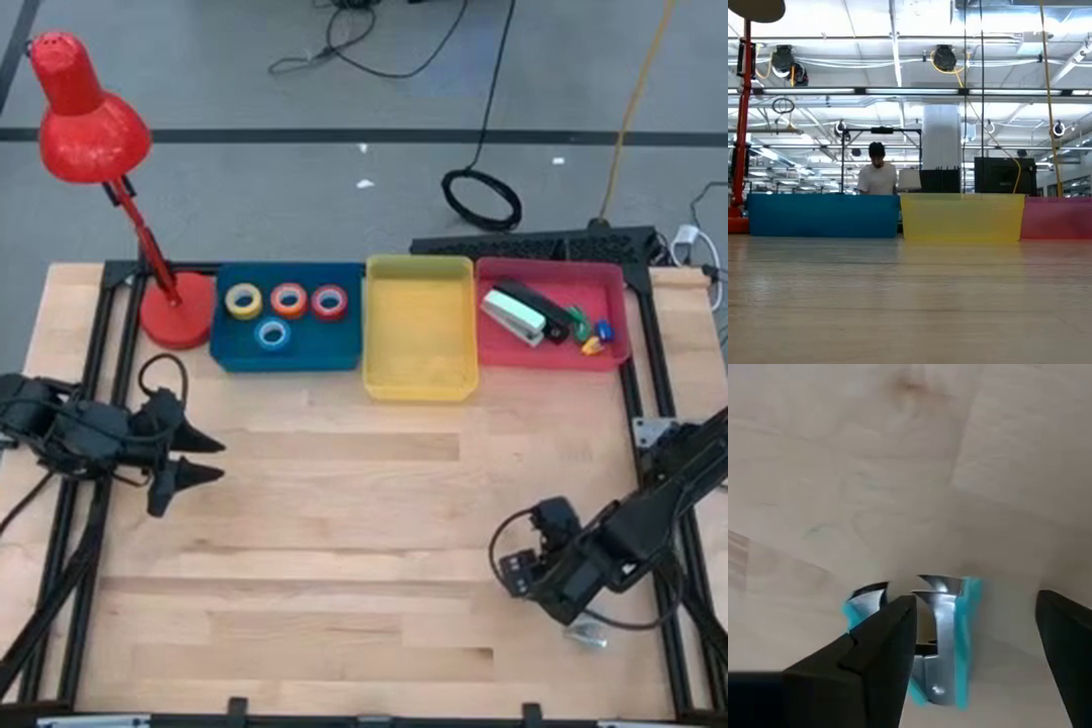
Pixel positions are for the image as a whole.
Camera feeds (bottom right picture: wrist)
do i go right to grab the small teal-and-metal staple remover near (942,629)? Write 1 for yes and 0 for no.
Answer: 0
